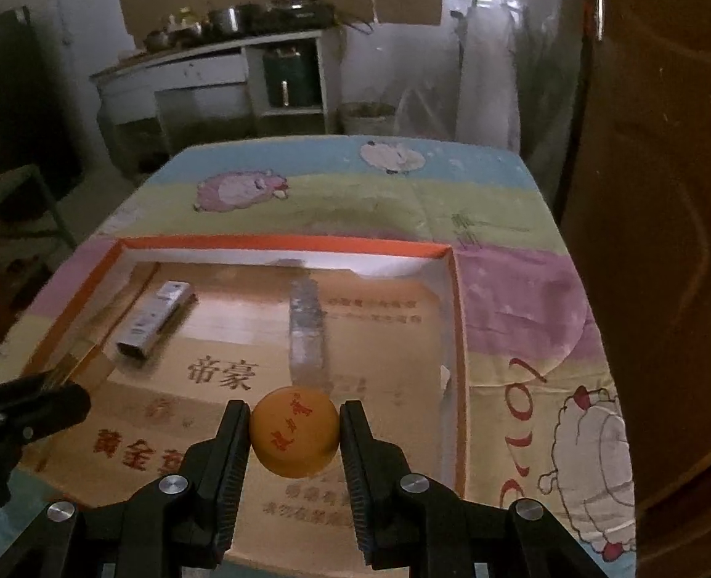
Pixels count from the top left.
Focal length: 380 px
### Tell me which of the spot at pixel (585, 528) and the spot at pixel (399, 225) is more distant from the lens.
spot at pixel (399, 225)

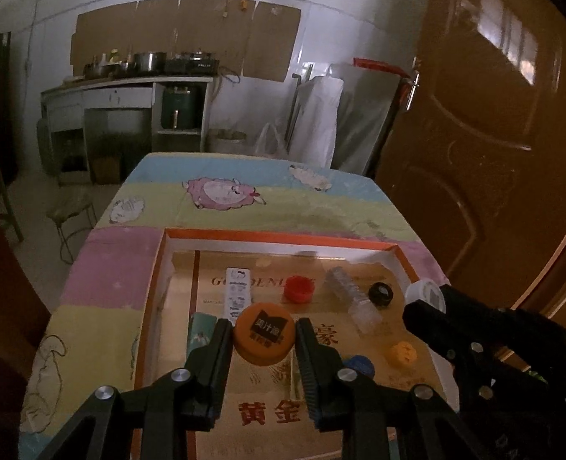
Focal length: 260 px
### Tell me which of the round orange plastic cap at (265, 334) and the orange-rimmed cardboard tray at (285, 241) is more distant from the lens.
orange-rimmed cardboard tray

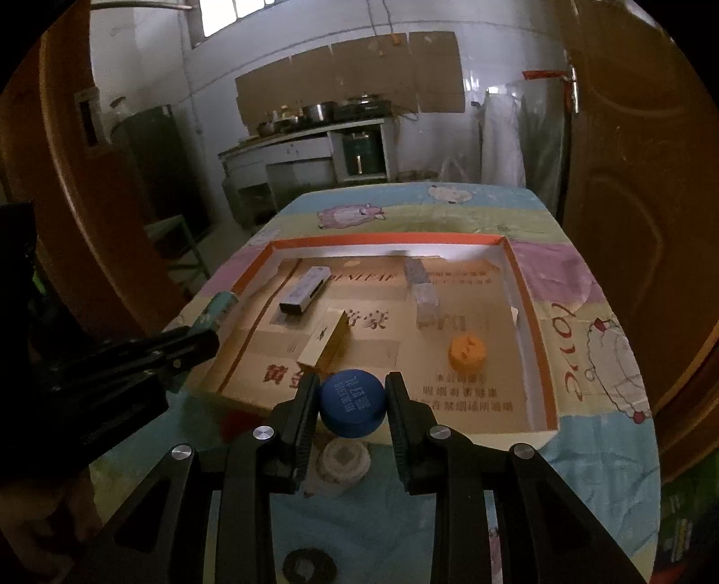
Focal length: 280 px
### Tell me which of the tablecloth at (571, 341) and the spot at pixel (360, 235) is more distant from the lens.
spot at pixel (360, 235)

